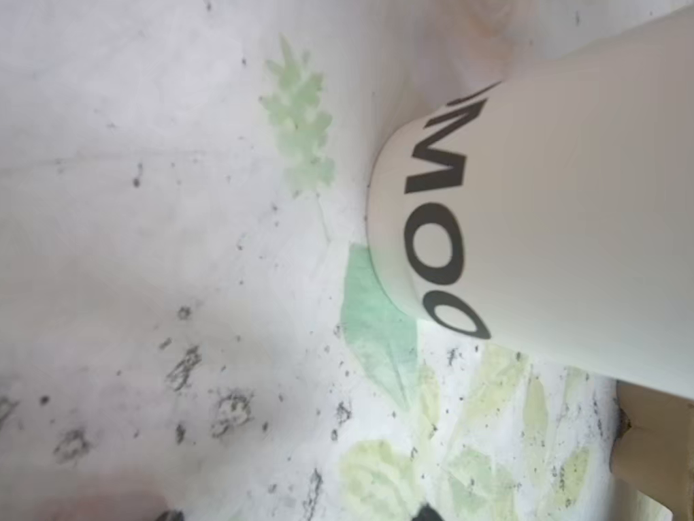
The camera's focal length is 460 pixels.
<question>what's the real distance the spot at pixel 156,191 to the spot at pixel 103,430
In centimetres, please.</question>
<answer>Close to 4.5 cm.</answer>
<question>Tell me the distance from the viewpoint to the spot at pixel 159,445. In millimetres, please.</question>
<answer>It's 90 mm away.</answer>
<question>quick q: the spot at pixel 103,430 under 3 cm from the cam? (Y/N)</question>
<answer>N.</answer>
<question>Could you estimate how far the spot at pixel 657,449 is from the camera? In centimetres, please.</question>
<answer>I'd estimate 27.6 cm.</answer>
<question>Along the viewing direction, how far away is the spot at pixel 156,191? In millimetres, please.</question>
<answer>The depth is 90 mm.</answer>
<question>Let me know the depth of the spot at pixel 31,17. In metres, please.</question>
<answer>I'd say 0.074 m.</answer>
